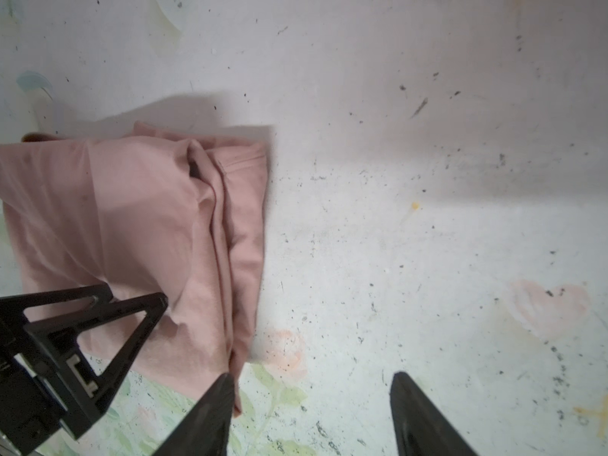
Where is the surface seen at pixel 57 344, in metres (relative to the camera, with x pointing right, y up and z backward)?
(-0.142, -0.062, -0.149)

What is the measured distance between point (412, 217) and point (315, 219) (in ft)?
0.204

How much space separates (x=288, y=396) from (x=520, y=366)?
0.168 meters

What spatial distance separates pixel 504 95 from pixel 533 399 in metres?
0.162

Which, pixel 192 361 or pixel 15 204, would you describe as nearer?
pixel 192 361

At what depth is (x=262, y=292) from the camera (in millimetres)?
203

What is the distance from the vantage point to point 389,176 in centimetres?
15.3

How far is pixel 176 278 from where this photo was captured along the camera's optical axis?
20.5cm

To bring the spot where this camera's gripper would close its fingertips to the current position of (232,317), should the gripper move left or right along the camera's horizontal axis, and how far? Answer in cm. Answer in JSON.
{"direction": "left", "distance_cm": 6.0}

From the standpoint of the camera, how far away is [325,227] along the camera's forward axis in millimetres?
174

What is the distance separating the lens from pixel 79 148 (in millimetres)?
219

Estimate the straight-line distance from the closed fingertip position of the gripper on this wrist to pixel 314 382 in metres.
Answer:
0.124

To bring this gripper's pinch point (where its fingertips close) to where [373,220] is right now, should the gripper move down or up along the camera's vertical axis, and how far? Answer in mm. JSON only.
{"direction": "up", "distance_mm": 59}

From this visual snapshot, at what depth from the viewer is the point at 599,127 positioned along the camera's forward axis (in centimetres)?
11.5

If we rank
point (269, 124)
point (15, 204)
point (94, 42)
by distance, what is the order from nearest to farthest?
point (269, 124)
point (94, 42)
point (15, 204)

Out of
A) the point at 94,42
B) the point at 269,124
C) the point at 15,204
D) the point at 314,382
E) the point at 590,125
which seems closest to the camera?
the point at 590,125

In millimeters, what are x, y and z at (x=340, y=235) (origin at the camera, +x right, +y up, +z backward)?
(25, -5, -171)

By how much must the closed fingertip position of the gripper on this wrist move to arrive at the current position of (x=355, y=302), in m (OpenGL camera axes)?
(0.034, 0.006, -0.083)

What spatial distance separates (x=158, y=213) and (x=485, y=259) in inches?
8.83

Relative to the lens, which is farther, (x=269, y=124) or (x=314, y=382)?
(x=314, y=382)

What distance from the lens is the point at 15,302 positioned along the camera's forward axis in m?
0.204

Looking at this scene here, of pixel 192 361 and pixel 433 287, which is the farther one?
pixel 192 361

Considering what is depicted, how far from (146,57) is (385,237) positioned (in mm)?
218

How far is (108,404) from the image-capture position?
0.161 metres

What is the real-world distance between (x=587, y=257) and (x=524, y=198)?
0.132 ft

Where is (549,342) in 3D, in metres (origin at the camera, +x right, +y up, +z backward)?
(0.138, -0.060, -0.135)

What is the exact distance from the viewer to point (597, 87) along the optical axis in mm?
114
